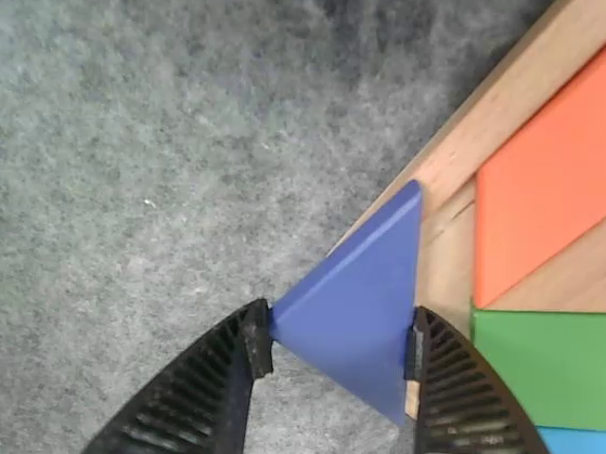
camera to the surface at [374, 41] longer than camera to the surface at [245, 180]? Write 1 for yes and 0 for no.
0
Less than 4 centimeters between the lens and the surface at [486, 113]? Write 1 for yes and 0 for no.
0
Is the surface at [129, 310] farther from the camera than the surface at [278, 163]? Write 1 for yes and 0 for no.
1
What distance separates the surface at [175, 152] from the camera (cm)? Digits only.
13
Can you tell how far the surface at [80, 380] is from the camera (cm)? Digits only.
18
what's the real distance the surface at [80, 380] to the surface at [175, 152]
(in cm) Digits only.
10
